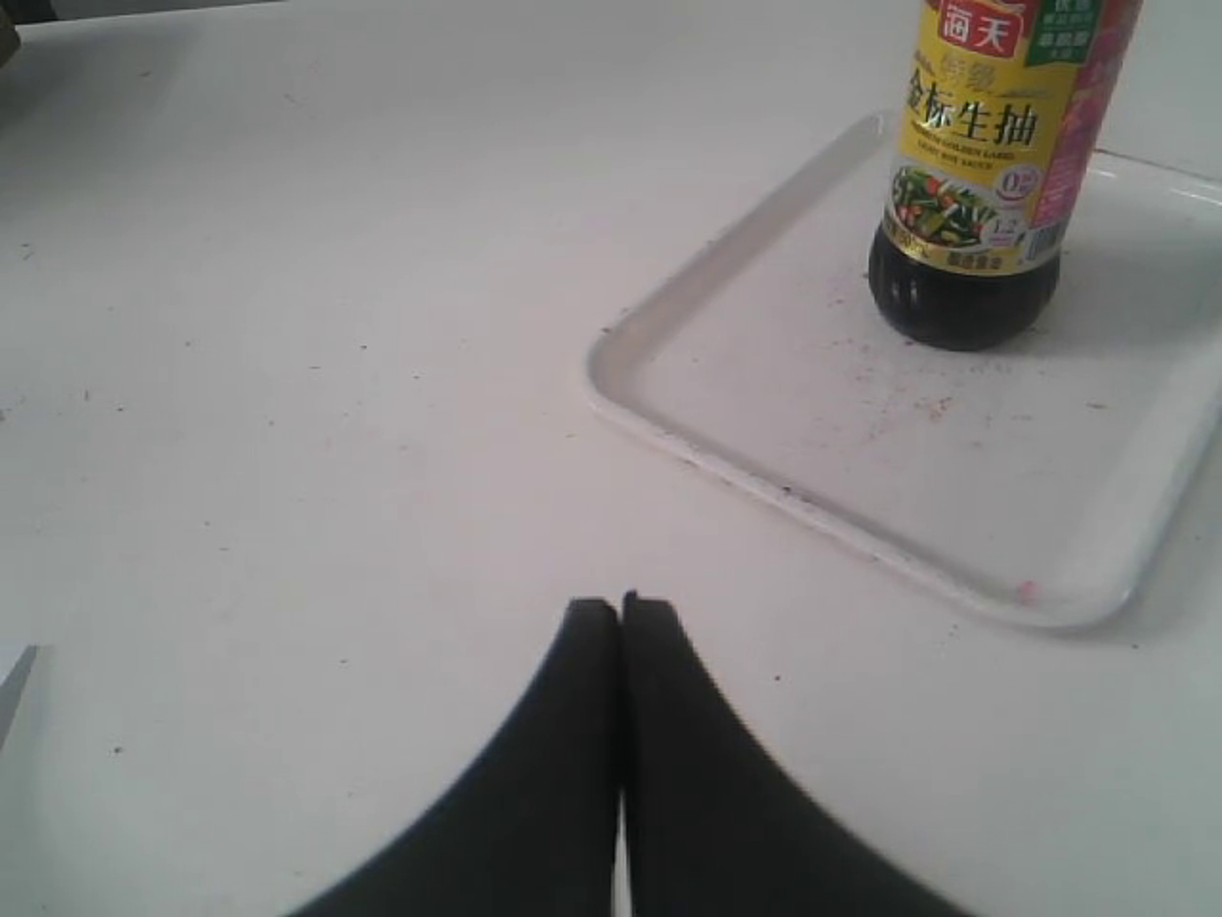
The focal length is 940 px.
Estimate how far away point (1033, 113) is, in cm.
27.8
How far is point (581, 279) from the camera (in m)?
0.401
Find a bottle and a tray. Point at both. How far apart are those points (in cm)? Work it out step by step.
Bottle: pixel (1012, 81), depth ≈ 27.3 cm
Tray: pixel (1016, 476), depth ≈ 30.6 cm
Gap across the image ≈ 11.7 cm
Depth gap = 30.6 - 27.3 = 3.3 cm
Distance = √(gap across the image² + depth gap²) = √(11.7² + 3.3²) = 12.2 cm
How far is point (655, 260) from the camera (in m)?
0.407
